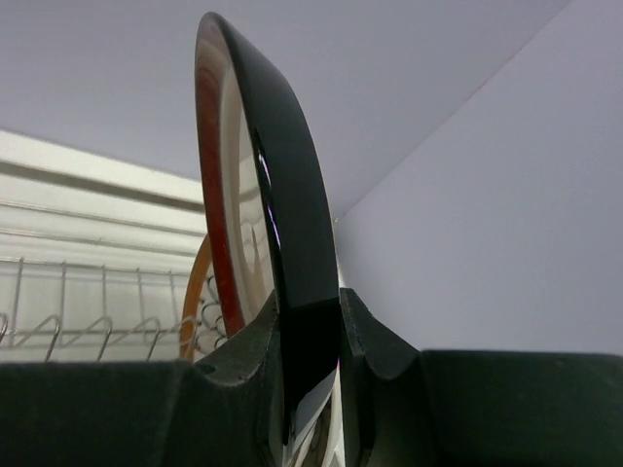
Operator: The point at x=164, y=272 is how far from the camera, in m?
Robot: Its depth is about 0.40 m.
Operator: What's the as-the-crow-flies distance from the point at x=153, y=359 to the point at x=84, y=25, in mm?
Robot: Just about 300 mm.
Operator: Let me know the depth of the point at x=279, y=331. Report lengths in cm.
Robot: Roughly 10 cm.
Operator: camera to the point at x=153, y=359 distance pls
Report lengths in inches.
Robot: 14 in from the camera.
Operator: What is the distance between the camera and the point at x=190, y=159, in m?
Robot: I'd estimate 0.48 m.
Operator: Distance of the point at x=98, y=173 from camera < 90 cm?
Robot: yep
